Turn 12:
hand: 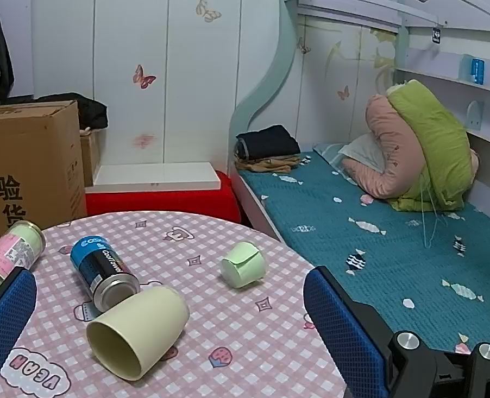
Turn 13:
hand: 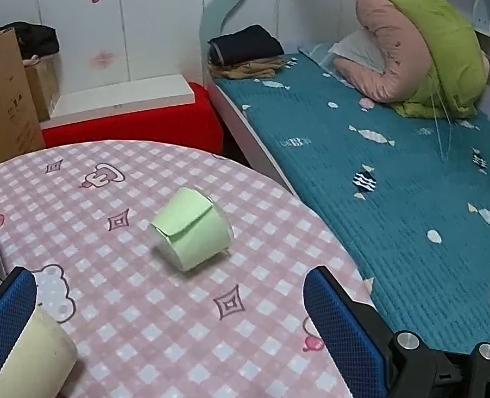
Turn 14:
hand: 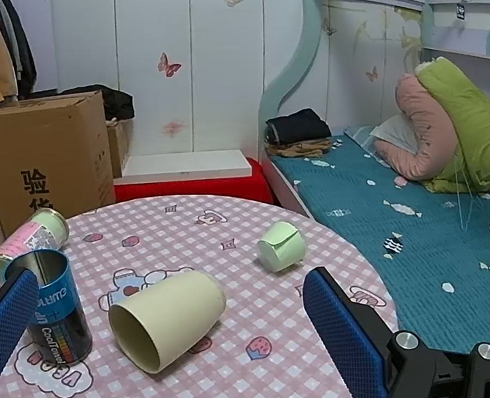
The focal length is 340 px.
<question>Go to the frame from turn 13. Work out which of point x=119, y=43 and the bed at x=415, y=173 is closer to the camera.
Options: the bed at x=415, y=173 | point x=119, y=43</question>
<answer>the bed at x=415, y=173</answer>
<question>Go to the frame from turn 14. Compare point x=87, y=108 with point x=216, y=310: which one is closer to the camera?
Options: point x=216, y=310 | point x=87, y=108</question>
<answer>point x=216, y=310</answer>
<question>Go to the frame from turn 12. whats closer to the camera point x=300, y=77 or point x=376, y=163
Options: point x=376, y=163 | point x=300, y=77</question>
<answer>point x=376, y=163</answer>
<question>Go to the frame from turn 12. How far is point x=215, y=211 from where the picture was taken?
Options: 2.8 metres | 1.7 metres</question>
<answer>1.7 metres</answer>
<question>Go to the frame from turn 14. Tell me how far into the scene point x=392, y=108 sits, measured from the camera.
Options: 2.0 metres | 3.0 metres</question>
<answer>2.0 metres</answer>
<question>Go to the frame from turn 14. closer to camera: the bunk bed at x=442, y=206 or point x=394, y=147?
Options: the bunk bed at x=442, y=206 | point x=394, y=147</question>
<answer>the bunk bed at x=442, y=206</answer>
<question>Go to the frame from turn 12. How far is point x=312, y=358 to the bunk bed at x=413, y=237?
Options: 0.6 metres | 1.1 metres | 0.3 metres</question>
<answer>1.1 metres</answer>
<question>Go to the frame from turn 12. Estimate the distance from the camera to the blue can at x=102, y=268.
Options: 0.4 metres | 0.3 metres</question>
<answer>0.4 metres</answer>
